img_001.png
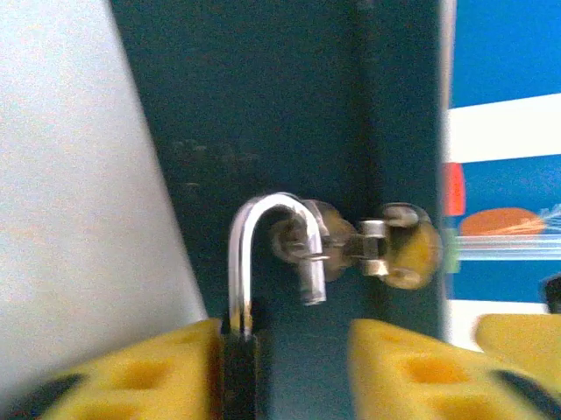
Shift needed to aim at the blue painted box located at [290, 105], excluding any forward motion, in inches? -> right 0.0 inches, then up 2.2 inches
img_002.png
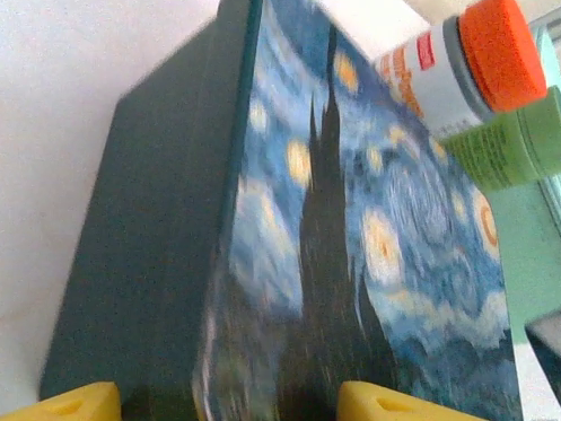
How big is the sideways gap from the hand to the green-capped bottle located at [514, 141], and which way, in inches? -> right 6.3 inches
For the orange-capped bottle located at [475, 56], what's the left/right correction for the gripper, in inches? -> right 4.1 inches
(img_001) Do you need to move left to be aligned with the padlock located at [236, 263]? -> yes
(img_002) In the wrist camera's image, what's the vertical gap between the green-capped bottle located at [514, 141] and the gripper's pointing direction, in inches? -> up 0.5 inches
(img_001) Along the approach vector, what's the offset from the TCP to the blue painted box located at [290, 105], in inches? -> about 1.1 inches
